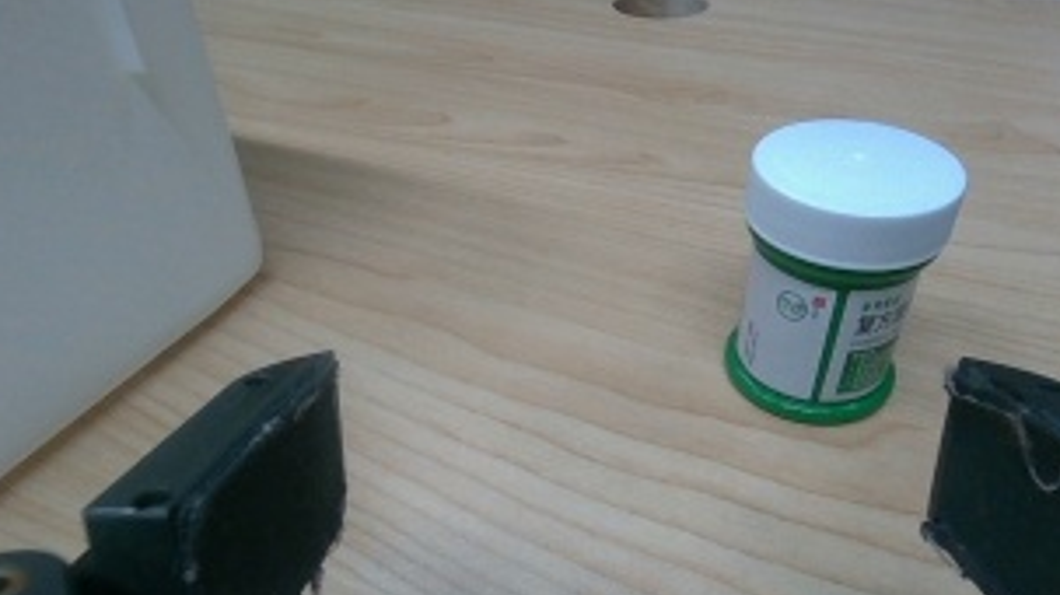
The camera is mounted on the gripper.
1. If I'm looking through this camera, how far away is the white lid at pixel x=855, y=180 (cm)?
14.4 cm
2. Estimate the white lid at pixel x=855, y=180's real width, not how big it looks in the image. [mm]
38 mm
